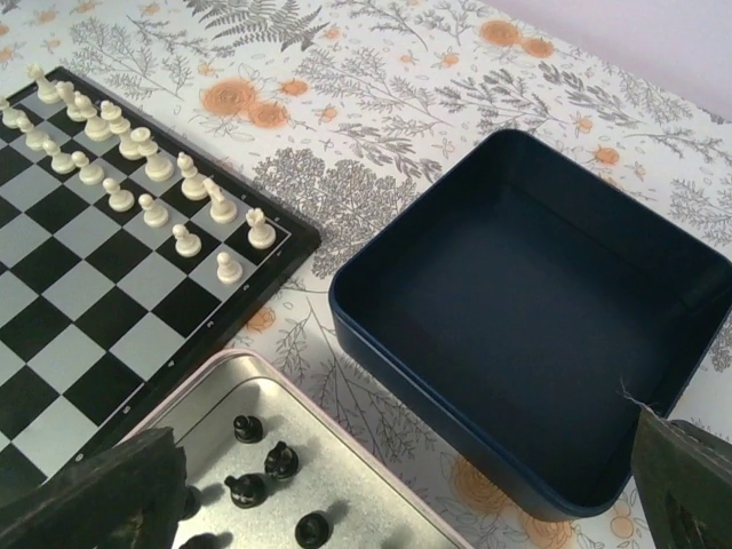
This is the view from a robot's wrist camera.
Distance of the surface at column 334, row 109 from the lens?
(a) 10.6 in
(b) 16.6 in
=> (b)
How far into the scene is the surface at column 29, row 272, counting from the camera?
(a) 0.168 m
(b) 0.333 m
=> (b)
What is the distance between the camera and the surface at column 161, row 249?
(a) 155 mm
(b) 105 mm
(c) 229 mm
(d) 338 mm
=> (d)
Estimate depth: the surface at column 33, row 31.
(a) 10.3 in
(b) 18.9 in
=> (b)
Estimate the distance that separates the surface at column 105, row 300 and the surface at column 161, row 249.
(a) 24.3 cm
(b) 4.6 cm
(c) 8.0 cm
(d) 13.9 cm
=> (b)
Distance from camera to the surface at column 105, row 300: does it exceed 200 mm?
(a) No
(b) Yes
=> (b)
